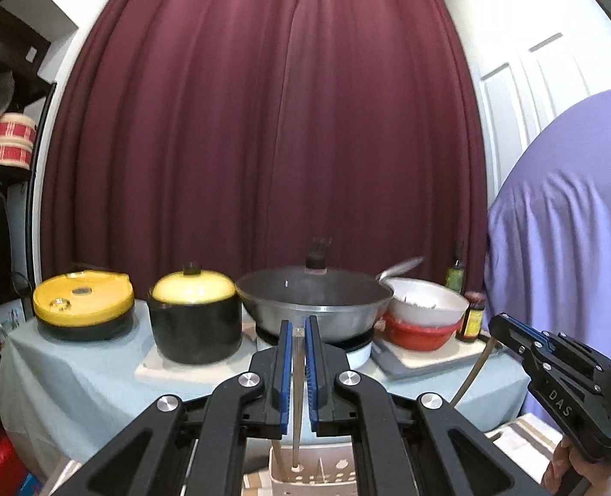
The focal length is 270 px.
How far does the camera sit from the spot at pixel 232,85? 78.2 centimetres
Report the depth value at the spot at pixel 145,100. 72.0 centimetres
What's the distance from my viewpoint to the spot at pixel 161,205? 81.5 centimetres
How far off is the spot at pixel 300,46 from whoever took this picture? 77.1 centimetres
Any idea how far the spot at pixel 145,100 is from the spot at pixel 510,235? 137.1 centimetres
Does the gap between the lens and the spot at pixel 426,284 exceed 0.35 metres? yes
